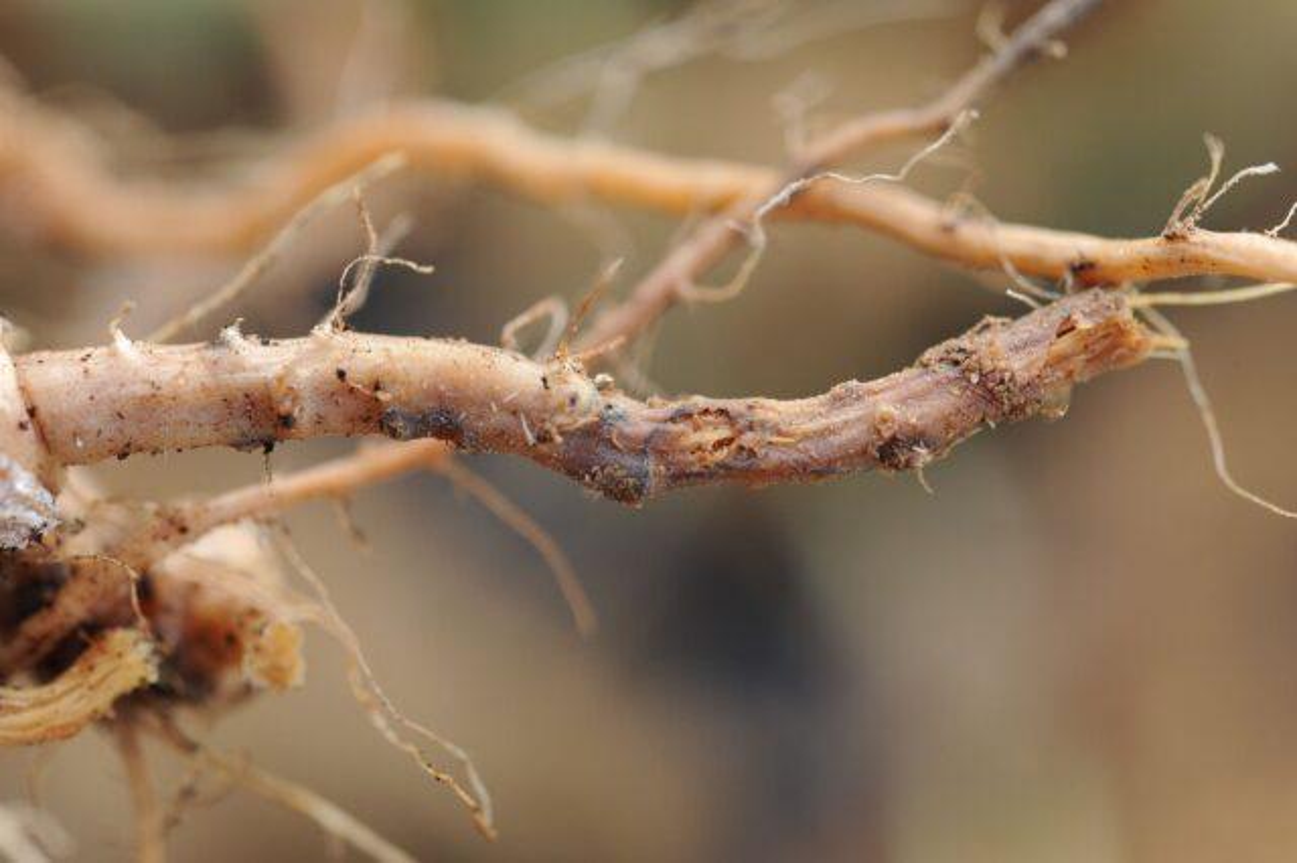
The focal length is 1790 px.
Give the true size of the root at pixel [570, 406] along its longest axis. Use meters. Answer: About 0.046 m
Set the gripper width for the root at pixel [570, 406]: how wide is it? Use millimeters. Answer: About 5 mm
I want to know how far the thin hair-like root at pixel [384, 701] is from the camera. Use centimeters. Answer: About 8.0 cm
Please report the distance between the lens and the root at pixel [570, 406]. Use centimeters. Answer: About 7.5 cm
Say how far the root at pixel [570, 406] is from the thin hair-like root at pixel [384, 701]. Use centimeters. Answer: About 1.6 cm
